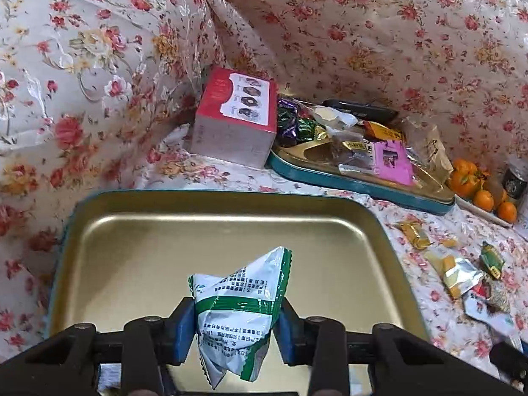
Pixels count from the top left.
**Question:** Hey, quick question: would the red-topped box located at x=234, y=126 be too wide for the gripper if the fingers open to 5 cm? Format: JSON
**Answer:** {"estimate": true}

**Question:** The red-topped box located at x=234, y=126 stays put; to reach it, must the white-and-green packet move farther from the camera or closer to it? Format: JSON
**Answer:** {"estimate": "farther"}

**Question:** Which direction in the image, down or up, should the red-topped box located at x=234, y=126 be moved toward the white-and-green packet? Format: JSON
**Answer:** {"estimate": "down"}

